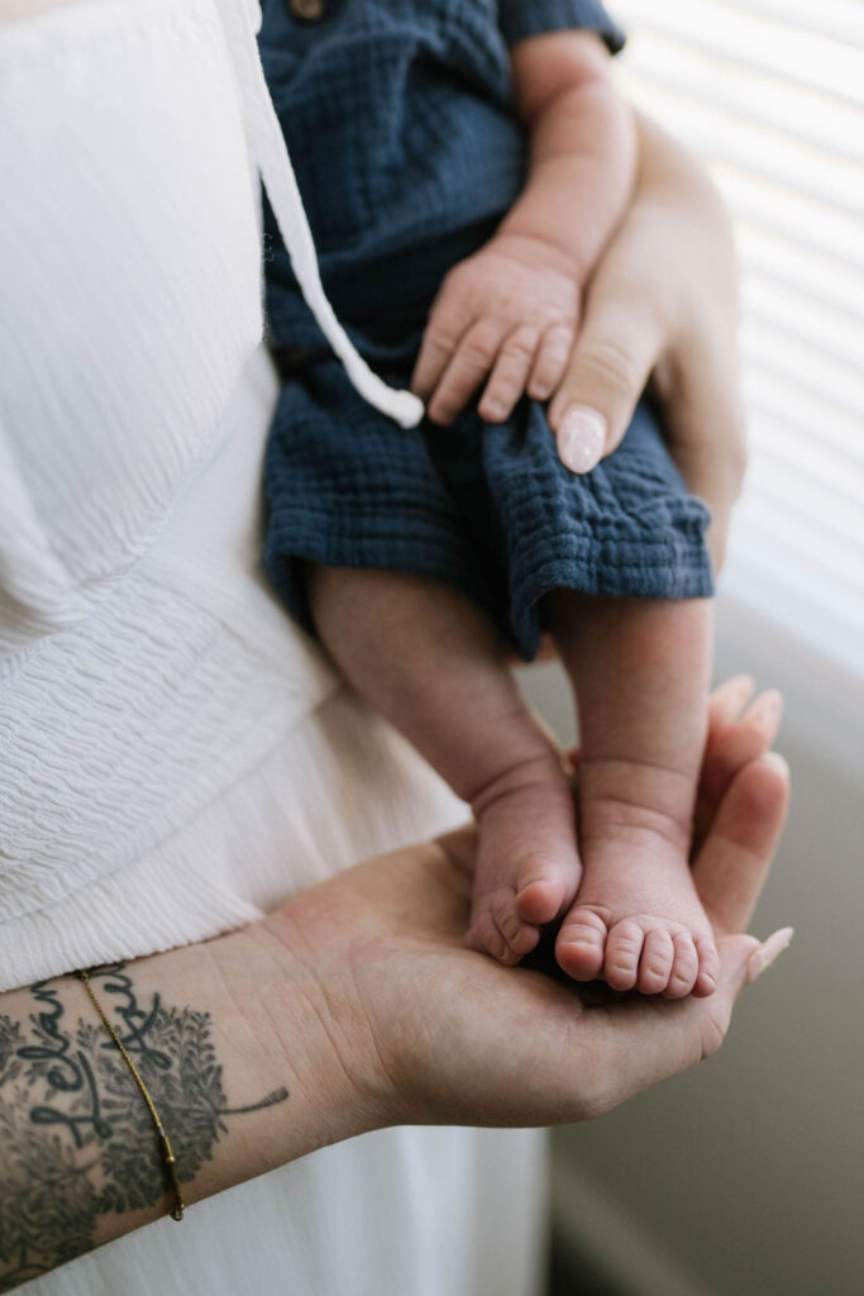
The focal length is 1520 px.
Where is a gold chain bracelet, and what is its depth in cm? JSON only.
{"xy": [146, 1096], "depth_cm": 33.5}
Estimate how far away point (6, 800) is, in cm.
32.4
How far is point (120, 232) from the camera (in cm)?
25.4
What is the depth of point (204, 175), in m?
0.267
